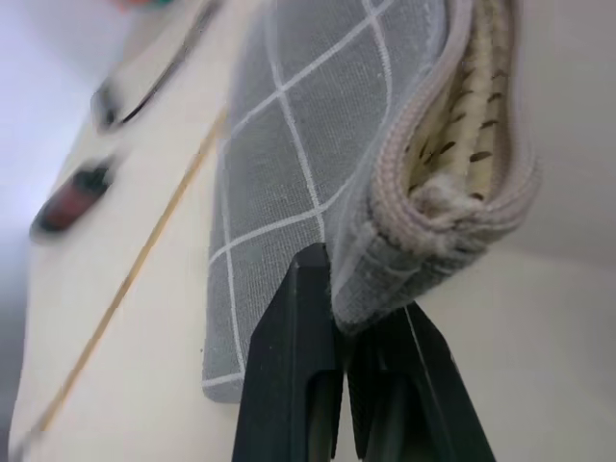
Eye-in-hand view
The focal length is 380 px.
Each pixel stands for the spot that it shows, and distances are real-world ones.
1. Between the spot at pixel (426, 140) and the spot at pixel (464, 24), what's the distance? Reply in plain English.
The spot at pixel (464, 24) lies at a distance from the spot at pixel (426, 140) of about 2.4 centimetres.
2. How far away does the spot at pixel (426, 140) sit from the point where this was shot? Reply in plain English.
The depth at the spot at pixel (426, 140) is 6.2 centimetres.
3. Tell me how much more distant the spot at pixel (295, 86) is than the spot at pixel (449, 41). Reply in plain English.
With the spot at pixel (449, 41) set to zero depth, the spot at pixel (295, 86) sits at 5.7 centimetres.
4. How far is it from the spot at pixel (449, 41) over to the spot at pixel (321, 198)? Reply in plain English.
distance from the spot at pixel (449, 41) to the spot at pixel (321, 198) is roughly 5.3 centimetres
5. If you measured straight from the spot at pixel (504, 104) to the spot at pixel (319, 162) with a ruler, what would you get? Reply in plain English.
The segment joining the spot at pixel (504, 104) and the spot at pixel (319, 162) has a length of 5.7 centimetres.
6. How far from the camera would you say the spot at pixel (464, 24) is? Reply in plain English.
The depth of the spot at pixel (464, 24) is 6.7 centimetres.
